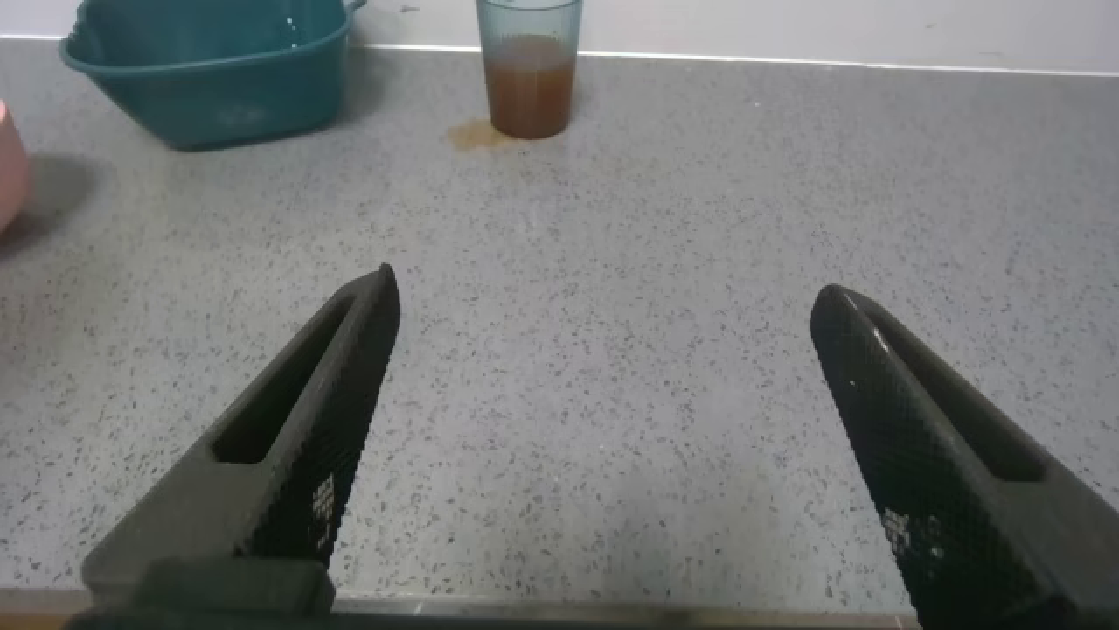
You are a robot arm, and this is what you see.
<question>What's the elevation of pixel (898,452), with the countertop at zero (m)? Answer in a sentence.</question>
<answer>It's 0.172 meters up.</answer>
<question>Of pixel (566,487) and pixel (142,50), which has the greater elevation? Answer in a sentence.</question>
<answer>It's pixel (142,50).</answer>
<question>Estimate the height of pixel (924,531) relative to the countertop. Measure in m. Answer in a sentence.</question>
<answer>Its height is 0.170 meters.</answer>
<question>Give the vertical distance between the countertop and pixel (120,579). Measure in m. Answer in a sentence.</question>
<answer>Its height is 0.185 meters.</answer>
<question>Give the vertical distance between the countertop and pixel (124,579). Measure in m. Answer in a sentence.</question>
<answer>Its height is 0.185 meters.</answer>
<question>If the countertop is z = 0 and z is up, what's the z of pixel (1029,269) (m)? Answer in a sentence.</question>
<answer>Its height is 0.000 meters.</answer>
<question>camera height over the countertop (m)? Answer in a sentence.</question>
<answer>The camera is at 0.250 meters.</answer>
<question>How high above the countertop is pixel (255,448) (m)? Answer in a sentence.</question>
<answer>Its height is 0.176 meters.</answer>
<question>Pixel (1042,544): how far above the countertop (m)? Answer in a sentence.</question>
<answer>Its height is 0.185 meters.</answer>
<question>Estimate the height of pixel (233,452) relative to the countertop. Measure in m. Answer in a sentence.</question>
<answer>It's 0.179 meters up.</answer>
